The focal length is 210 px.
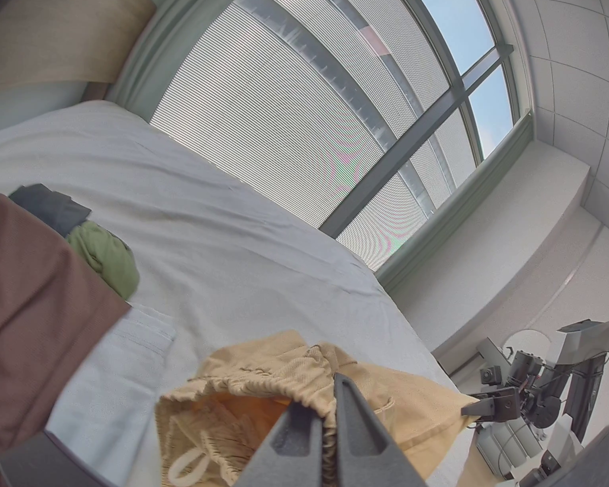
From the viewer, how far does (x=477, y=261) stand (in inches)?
63.52

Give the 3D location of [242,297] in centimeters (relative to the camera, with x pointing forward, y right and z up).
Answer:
(40.3, -12.6, -10.7)

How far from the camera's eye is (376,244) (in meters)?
1.798

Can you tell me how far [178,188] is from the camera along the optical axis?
0.556m

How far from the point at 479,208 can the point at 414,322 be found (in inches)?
55.87

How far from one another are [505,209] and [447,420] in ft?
7.954

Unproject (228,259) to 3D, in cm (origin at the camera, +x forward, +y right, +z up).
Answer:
(47.1, -17.7, -3.5)

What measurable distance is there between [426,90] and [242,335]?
1.897 meters

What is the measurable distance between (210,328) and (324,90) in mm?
1320

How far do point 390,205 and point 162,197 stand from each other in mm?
1562

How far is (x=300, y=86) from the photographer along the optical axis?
1.025 meters

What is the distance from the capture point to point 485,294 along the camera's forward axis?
1.459 metres

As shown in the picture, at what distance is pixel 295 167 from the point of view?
1308mm

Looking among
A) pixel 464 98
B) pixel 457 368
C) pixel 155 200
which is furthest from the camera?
pixel 457 368

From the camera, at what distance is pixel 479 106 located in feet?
4.191

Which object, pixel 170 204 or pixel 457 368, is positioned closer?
pixel 170 204

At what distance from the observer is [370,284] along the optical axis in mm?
1229

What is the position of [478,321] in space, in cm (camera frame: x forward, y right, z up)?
(164.4, 185.6, -79.2)

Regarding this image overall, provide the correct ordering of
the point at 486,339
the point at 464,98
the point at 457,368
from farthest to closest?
the point at 457,368 → the point at 486,339 → the point at 464,98

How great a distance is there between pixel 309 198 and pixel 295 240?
2.139 feet

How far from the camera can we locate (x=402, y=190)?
156.1cm

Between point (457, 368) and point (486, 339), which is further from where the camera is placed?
point (457, 368)

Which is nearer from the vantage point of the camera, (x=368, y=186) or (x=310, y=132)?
(x=310, y=132)
